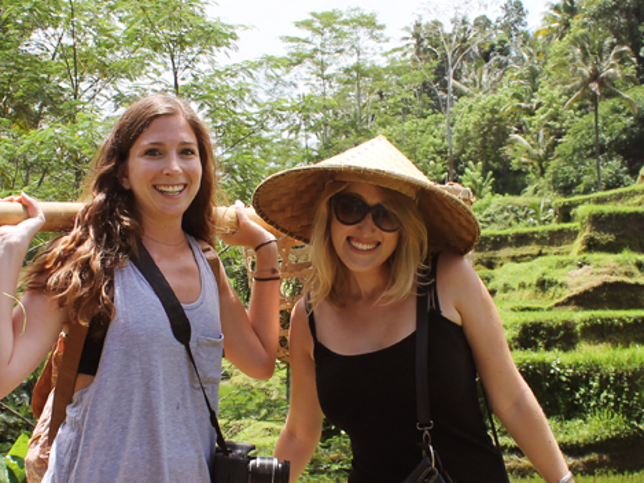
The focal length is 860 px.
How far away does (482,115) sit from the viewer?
110 ft

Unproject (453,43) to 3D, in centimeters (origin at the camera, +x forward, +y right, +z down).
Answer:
(2396, 355, -537)

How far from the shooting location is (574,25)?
34.1 meters

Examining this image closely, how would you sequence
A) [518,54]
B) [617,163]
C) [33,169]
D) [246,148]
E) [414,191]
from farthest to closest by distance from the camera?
[518,54] > [617,163] > [246,148] > [33,169] > [414,191]

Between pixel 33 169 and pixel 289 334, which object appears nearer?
pixel 289 334

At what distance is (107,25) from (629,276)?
11.1 meters

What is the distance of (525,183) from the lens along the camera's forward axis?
32.7 metres

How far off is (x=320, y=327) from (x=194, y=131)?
49 cm

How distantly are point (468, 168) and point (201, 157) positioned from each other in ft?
98.0

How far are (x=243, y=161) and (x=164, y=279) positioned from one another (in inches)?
298

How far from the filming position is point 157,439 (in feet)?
4.82

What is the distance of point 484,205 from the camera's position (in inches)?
1026

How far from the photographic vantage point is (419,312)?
171 cm

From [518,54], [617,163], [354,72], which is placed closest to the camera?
[354,72]

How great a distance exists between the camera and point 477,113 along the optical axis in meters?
33.6

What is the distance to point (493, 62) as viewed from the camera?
44.3 m

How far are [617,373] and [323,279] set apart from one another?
461 inches

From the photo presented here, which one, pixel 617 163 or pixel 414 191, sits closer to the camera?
pixel 414 191

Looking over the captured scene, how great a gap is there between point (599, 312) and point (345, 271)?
13817 millimetres

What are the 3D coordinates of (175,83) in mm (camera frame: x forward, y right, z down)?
(10024, -1717, -1840)

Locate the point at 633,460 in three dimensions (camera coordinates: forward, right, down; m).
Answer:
(11.72, 4.20, 2.97)

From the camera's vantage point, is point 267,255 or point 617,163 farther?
point 617,163

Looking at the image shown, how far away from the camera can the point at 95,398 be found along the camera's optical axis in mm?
1465
